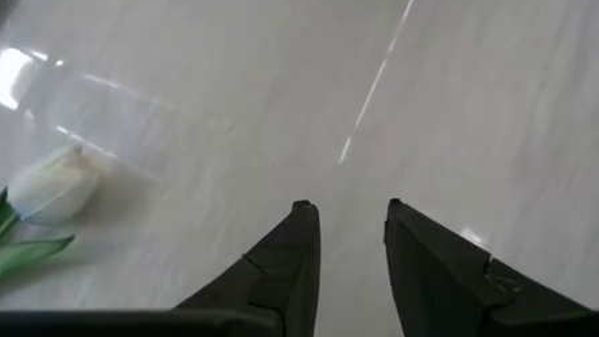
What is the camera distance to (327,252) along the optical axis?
23.6 cm

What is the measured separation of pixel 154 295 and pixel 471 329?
0.213m

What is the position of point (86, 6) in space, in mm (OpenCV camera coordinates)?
(-145, -111, 294)

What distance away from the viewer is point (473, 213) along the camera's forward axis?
23.1cm

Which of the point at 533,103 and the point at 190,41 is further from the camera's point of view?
the point at 190,41

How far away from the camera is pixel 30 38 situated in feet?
0.966

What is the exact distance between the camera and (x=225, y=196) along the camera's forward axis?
0.823 feet

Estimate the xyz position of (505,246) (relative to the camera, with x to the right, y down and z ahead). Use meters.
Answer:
(0.107, 0.040, 0.225)

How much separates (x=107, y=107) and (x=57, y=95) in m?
0.036

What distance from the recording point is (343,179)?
0.244 metres

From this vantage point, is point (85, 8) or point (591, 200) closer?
point (591, 200)

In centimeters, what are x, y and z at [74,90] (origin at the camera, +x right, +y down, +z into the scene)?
(-14.3, -5.0, 28.0)

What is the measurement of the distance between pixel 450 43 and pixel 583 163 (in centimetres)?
9.9

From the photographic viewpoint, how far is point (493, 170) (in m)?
0.234

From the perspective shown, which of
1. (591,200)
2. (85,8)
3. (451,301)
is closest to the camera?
(451,301)

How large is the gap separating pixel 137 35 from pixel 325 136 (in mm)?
142

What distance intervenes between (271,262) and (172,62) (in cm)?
23.0

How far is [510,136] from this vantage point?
0.237 m

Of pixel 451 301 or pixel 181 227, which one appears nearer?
pixel 451 301

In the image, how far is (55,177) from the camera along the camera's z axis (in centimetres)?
24.0

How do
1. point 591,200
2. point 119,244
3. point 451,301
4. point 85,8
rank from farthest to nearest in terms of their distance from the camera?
point 85,8
point 119,244
point 591,200
point 451,301

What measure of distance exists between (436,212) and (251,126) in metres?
0.116

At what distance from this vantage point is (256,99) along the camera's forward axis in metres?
0.262
